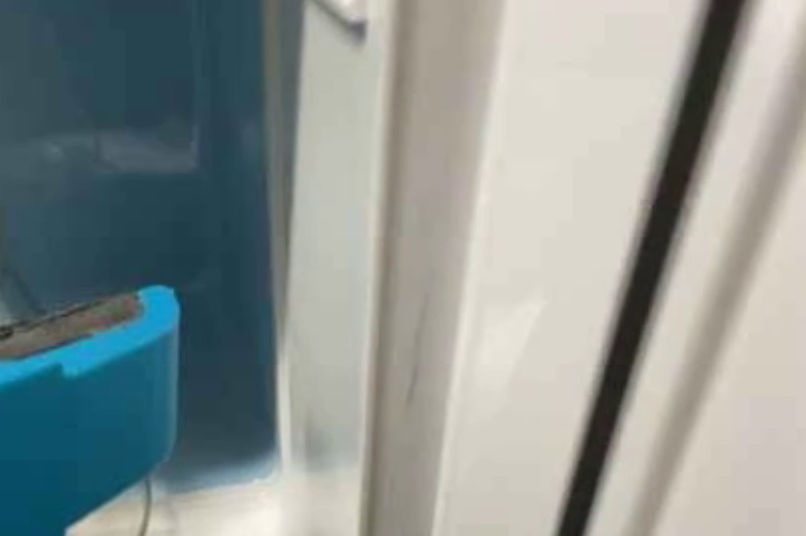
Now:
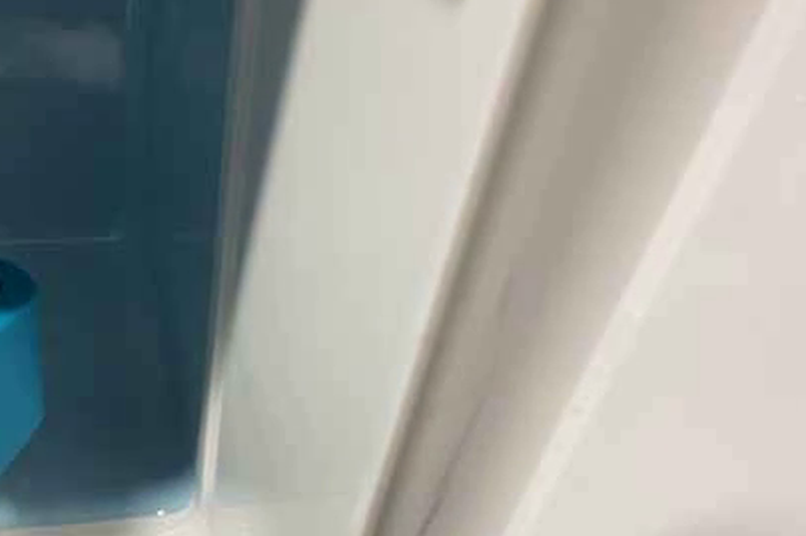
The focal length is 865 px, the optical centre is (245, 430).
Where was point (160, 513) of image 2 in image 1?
[256, 480]
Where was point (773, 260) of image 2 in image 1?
[530, 165]
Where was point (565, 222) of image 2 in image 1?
[439, 170]
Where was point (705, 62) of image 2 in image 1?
[483, 70]
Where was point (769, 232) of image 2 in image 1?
[524, 151]
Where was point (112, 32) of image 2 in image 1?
[196, 127]
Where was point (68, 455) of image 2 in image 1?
[184, 446]
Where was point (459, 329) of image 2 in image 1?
[396, 246]
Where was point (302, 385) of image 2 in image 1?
[331, 328]
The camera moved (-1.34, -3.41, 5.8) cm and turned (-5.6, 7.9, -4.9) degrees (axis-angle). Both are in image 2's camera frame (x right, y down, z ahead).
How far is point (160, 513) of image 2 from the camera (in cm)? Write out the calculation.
Match in image 1: (256, 480)
Lens distortion: small
With the camera's turn undone = (256, 480) rotated by (5.6, -7.9, 4.9) degrees = (136, 391)
Parallax in y = 391 - 513 = -122 px
Pixels from centre = 391 - 430 = -39 px
Depth = (focal length × move down - pixels from centre × move ahead) / parallax = (865 × (-3.41) - (-39) × 5.8) / (-122) = (-2949.65 - (-226.2)) / (-122) = -2723.45 / (-122) = 22.3 cm
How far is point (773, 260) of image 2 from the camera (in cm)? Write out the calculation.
Match in image 1: (530, 165)
Lens distortion: too large to triangulate
Depth ≈ 6.7 cm
